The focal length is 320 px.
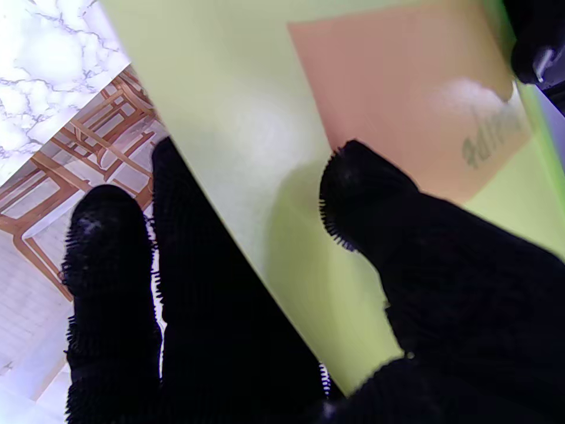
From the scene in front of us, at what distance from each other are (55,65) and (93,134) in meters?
0.345

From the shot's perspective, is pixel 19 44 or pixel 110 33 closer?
pixel 19 44

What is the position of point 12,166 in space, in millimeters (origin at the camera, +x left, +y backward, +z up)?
(317, -374, 53)

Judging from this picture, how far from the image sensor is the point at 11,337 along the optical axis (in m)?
0.477

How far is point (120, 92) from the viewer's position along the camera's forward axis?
695mm

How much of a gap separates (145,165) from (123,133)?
0.079m

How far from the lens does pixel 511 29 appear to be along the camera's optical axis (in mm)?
174

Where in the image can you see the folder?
[265, 177]

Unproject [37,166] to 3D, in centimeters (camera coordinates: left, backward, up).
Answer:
(43.5, -56.7, 8.0)

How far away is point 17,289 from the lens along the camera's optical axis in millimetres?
502

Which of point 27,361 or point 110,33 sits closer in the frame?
point 110,33

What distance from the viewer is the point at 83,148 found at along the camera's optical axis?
621mm

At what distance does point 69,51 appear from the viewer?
33.0 cm

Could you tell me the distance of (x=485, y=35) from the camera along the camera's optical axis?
157 millimetres

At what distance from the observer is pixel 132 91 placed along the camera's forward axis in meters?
0.710

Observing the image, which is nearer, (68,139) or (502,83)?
(502,83)

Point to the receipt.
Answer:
[406, 99]

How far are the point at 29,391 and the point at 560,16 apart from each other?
27.55 inches

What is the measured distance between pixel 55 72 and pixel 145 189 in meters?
0.350
